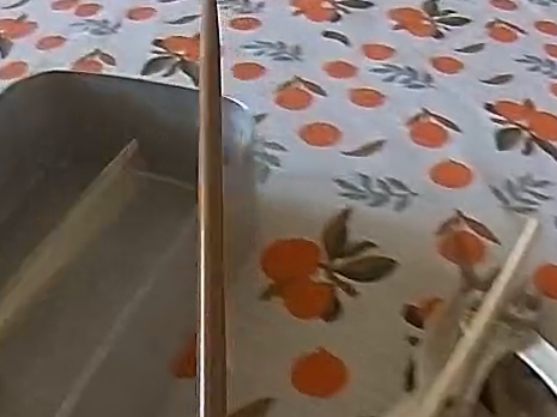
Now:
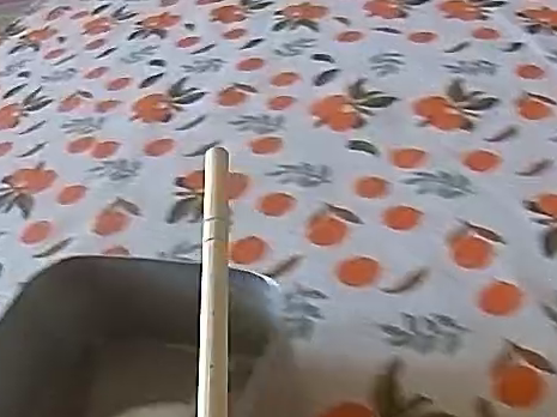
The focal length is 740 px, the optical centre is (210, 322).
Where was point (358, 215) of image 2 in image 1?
[325, 89]
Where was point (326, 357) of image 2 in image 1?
[281, 199]
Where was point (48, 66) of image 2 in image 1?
out of view
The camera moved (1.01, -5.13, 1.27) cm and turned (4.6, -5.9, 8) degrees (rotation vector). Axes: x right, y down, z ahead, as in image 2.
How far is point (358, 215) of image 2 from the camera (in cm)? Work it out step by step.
Same point in image 1: (325, 89)
Lens distortion: too large to triangulate
Estimated depth ≈ 38.0 cm
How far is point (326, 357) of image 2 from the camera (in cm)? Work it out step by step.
Same point in image 1: (281, 199)
Lens distortion: small
Corrected for the turn = (281, 199) rotated by (-4.6, 5.9, -8) degrees = (344, 244)
Shift in y = 244 - 357 = -113 px
Pixels from centre = 244 - 322 = -78 px
Depth = (focal length × move down - pixels from centre × move ahead) / shift = (740 × (-5.13) - (-78) × 1.27) / (-113) = (-3796.2 - (-99.06)) / (-113) = -3697.14 / (-113) = 32.7 cm
